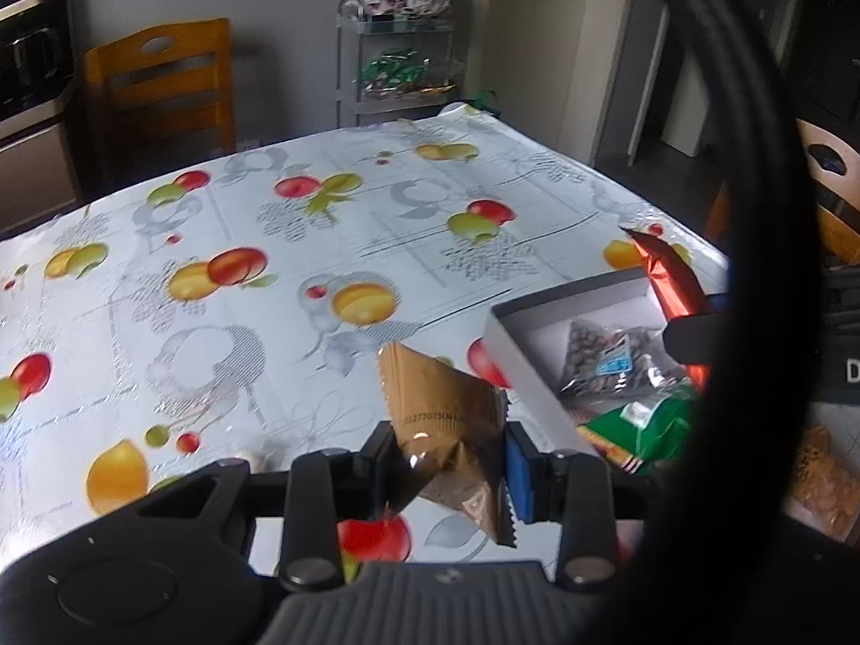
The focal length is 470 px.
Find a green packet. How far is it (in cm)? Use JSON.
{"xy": [640, 432], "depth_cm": 24.7}
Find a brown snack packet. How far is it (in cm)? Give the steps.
Position in the image: (446, 415)
Edge pixels: (399, 444), (502, 441)
Span in pixels = √((502 − 399)² + (444 − 441)²) = 103 px
True span ≈ 3.1 cm
Depth = focal length × true span / span in pixels = 470 × 3.1 / 103 = 14.1 cm
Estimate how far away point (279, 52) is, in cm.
122.0
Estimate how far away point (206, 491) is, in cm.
8.5
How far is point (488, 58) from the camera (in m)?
1.820
